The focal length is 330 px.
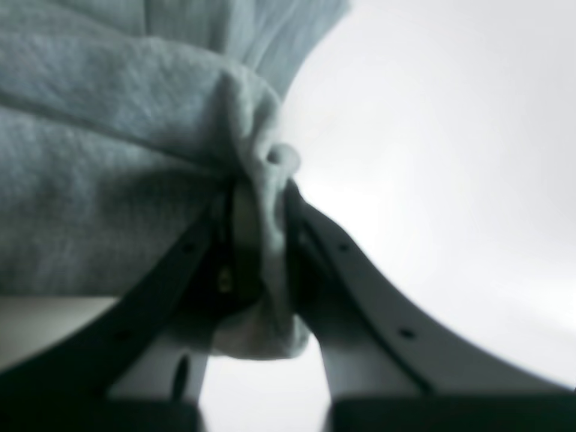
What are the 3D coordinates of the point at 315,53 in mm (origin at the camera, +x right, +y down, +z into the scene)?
(15, -88, 179)

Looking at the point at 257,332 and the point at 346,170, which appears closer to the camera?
the point at 257,332

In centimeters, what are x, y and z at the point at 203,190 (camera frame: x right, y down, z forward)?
(-3.2, -0.9, 12.1)

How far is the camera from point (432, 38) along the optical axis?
0.708ft

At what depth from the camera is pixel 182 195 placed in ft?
0.39

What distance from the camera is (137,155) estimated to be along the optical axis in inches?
4.42

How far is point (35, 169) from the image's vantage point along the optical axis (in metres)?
0.10

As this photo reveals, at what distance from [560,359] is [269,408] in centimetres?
34.0

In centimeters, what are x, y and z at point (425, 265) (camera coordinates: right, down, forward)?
(9.8, 3.6, 24.3)

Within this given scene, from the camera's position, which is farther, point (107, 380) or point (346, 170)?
point (346, 170)

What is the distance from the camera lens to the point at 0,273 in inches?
4.18

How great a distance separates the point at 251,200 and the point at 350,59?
0.438 feet

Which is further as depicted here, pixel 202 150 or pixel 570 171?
pixel 570 171

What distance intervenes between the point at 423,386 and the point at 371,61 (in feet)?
0.62

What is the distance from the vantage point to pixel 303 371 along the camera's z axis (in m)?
0.21

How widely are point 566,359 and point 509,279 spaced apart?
0.16 m

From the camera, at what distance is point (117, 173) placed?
0.11 meters

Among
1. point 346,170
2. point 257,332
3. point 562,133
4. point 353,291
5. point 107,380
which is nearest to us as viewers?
point 107,380

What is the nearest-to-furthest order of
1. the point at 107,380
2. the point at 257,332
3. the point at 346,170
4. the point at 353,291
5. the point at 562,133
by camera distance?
the point at 107,380 < the point at 353,291 < the point at 257,332 < the point at 346,170 < the point at 562,133

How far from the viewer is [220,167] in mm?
119

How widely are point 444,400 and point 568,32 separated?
1.187ft

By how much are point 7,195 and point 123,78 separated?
0.06 meters

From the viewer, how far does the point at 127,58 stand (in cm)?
10.1
